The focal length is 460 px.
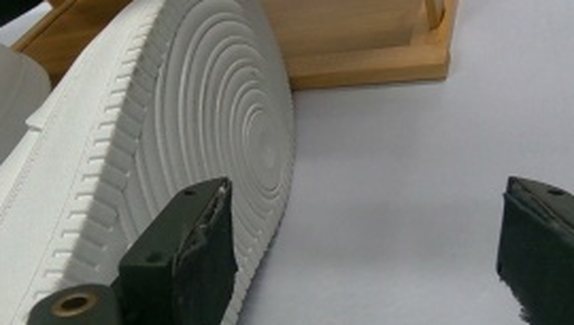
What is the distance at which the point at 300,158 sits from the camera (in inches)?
9.46

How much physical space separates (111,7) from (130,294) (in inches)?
19.41

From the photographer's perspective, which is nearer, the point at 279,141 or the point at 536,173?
the point at 536,173

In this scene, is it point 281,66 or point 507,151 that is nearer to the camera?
point 507,151

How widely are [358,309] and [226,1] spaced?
5.31 inches

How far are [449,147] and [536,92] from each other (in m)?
0.050

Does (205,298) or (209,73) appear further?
(209,73)

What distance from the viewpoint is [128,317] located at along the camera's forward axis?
69 mm

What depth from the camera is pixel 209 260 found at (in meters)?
0.082

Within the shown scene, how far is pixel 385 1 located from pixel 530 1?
9.1cm

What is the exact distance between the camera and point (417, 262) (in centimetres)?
17.5

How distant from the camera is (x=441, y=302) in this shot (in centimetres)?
16.1

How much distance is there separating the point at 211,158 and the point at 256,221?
0.038m

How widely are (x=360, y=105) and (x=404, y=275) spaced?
0.353ft

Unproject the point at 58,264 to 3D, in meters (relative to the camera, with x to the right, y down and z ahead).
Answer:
(-0.053, 0.024, 0.112)

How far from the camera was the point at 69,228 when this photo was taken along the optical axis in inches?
4.62

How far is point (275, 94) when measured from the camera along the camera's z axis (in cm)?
22.5

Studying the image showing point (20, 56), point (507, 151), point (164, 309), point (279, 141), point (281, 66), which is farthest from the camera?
point (20, 56)

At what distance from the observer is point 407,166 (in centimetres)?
21.0

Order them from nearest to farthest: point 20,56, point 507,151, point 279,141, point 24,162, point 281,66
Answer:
1. point 24,162
2. point 507,151
3. point 279,141
4. point 281,66
5. point 20,56

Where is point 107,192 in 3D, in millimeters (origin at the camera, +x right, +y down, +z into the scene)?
(-46, 8, 124)

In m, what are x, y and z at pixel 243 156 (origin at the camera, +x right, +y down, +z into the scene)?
(-0.017, -0.002, 0.186)

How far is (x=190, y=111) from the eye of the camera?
0.158m
